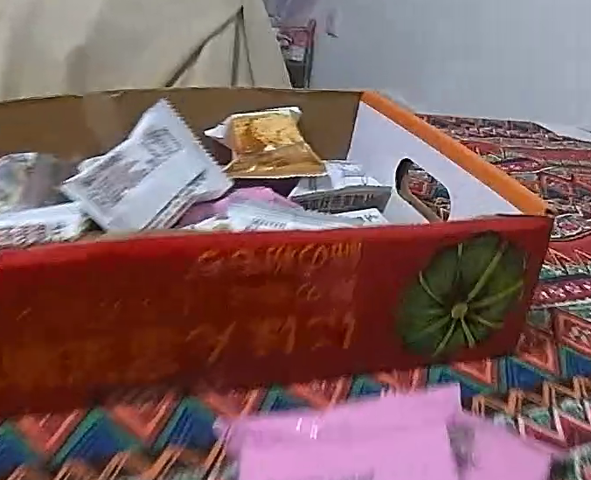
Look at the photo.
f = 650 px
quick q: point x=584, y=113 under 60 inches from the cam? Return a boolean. true
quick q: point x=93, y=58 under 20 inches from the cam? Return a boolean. false
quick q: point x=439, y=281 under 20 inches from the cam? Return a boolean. true
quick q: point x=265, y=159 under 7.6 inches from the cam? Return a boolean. false
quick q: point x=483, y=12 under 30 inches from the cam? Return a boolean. false
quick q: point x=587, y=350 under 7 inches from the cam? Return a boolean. false
